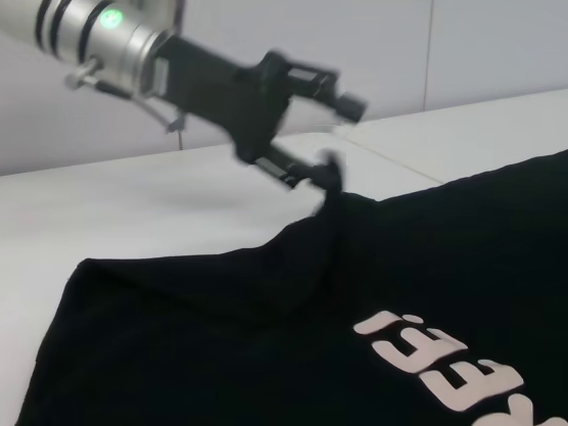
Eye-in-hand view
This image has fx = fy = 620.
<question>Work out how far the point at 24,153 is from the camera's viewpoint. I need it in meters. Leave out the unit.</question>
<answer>0.735</answer>
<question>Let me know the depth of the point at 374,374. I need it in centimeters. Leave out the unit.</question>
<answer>36.0</answer>
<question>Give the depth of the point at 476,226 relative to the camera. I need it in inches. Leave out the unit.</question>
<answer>21.8</answer>
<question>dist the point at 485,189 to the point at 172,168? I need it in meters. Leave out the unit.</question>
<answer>0.354</answer>
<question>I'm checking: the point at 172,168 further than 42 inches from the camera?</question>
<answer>No</answer>
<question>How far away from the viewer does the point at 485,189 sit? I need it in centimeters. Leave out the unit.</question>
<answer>63.4</answer>
